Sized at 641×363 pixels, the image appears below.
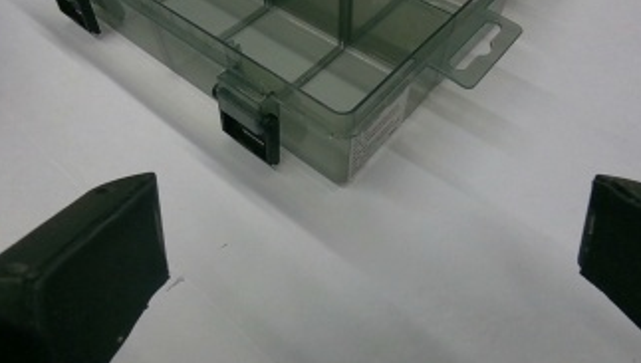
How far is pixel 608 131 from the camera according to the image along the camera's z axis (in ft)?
0.57

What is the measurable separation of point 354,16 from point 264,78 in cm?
6.8

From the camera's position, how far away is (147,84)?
0.19 meters

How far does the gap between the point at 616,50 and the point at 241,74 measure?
0.18 m

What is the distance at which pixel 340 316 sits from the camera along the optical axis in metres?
0.14

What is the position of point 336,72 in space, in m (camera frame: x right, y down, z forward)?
(0.007, -0.049, 0.191)

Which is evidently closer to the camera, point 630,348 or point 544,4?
point 630,348

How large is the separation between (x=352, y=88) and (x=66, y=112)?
0.12 metres

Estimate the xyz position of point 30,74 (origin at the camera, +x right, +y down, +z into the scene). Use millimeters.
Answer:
(-130, -48, 195)

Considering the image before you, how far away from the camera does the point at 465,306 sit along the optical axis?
5.38 inches

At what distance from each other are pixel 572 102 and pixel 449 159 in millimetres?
66

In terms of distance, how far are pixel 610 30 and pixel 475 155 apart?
0.11 meters

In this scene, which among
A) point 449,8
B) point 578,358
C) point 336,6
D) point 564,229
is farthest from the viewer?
point 449,8

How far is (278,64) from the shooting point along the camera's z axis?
19.5cm

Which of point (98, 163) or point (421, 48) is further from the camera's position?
point (98, 163)

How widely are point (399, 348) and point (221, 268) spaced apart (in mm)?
62

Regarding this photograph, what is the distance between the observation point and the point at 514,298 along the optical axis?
0.14 m

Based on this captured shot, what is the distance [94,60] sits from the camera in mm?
199

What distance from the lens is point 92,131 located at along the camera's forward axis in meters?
0.18

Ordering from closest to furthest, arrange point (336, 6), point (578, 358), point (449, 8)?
point (578, 358) < point (336, 6) < point (449, 8)

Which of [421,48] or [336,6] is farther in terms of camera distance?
[336,6]

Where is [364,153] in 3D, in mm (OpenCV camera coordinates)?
(16, -10, 155)

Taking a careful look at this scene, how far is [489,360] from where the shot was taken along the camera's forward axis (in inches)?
5.05
